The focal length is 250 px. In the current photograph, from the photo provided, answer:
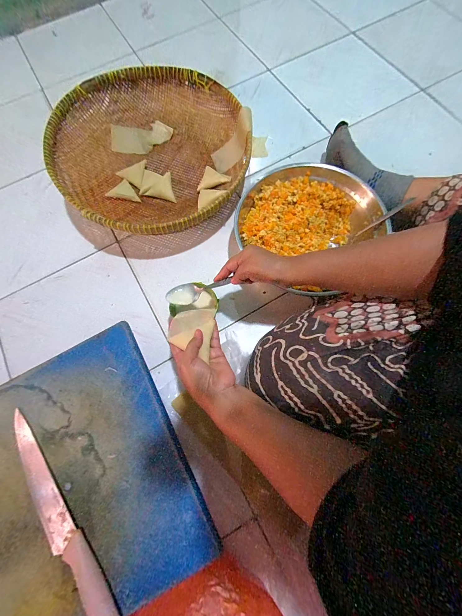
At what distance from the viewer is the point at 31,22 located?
2.620 ft

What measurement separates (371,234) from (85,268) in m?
0.610

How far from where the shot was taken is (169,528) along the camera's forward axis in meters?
0.290

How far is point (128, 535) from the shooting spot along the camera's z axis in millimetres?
290

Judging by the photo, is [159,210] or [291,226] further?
[159,210]

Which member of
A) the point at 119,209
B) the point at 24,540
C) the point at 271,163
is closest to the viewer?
the point at 24,540

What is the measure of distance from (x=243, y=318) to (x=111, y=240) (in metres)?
0.354

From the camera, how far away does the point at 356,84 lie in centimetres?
73.4

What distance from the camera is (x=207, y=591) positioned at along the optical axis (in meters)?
0.306

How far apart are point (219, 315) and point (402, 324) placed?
31.3cm

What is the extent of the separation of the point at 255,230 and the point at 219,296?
15.2 cm

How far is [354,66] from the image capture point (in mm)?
730

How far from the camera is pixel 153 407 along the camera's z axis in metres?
0.339

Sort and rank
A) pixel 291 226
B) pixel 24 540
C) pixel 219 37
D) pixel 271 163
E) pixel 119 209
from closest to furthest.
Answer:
pixel 24 540 → pixel 291 226 → pixel 119 209 → pixel 271 163 → pixel 219 37

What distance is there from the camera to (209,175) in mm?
590

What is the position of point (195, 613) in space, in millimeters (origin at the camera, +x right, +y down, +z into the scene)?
(-42, 362, 291)

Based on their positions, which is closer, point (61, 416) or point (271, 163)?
point (61, 416)

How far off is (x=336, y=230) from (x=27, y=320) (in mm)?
691

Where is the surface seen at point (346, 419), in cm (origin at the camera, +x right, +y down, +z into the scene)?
(13.7, 13.2, 29.0)

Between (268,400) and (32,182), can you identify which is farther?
(32,182)

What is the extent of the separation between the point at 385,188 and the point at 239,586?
27.57 inches

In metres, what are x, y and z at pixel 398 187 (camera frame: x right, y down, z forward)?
(0.337, -0.242, 0.495)

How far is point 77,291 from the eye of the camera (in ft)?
1.758
